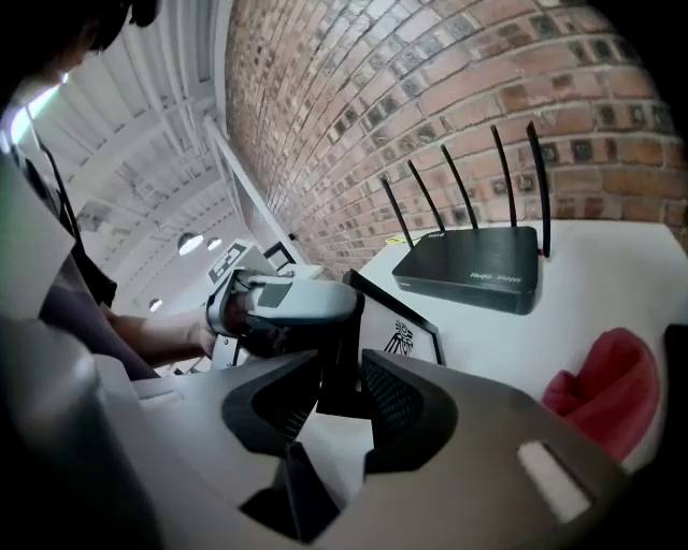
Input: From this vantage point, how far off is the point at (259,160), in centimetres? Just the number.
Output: 114.4
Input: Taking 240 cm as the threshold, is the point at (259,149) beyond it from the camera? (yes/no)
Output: no
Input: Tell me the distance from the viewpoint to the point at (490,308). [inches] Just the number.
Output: 7.2
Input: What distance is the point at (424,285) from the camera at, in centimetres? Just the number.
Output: 26.8
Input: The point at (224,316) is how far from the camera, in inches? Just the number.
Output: 4.6
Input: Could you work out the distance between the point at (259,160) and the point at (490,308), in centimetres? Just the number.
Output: 166.5
